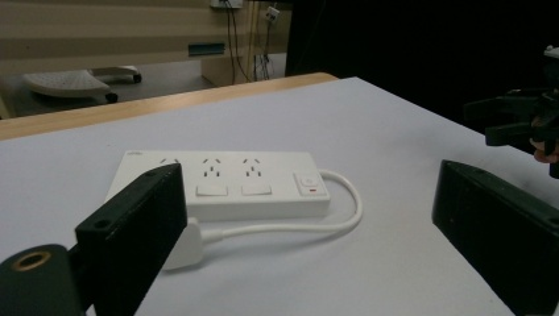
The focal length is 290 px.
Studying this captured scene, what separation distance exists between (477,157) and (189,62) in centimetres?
236.1

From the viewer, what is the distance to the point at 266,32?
1684mm

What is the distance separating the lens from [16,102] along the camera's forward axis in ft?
5.040

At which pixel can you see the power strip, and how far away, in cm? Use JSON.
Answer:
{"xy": [224, 182], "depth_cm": 29.0}

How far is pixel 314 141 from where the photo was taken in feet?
1.416

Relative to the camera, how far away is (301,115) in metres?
0.497

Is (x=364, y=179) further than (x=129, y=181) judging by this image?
Yes

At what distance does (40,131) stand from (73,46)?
1.047 meters

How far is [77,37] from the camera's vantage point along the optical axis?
117.0cm

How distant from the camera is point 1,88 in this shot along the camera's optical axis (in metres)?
1.261

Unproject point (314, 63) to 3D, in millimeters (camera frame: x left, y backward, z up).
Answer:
(-180, -1489, 492)

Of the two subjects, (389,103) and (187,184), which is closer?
(187,184)

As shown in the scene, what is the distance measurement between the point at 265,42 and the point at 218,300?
5.591ft

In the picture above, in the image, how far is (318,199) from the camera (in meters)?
0.292

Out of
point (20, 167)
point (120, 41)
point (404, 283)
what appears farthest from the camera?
point (120, 41)

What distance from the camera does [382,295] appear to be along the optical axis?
0.789 ft

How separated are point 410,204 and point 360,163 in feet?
0.286

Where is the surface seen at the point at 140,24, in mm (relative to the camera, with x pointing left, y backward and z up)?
(630, -1283, 606)
